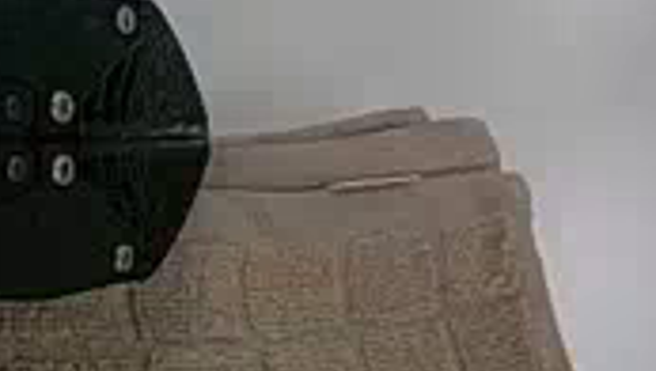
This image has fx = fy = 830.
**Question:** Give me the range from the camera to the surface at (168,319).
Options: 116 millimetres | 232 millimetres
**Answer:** 232 millimetres

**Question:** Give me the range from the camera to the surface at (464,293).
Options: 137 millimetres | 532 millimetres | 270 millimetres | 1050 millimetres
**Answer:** 270 millimetres

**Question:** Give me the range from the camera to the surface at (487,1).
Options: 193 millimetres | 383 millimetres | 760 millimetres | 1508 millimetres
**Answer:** 383 millimetres

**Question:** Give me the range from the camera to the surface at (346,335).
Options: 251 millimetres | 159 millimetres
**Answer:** 251 millimetres

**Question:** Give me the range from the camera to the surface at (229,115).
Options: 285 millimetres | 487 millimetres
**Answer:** 285 millimetres

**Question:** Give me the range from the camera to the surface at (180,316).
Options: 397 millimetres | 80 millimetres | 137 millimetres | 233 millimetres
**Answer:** 233 millimetres

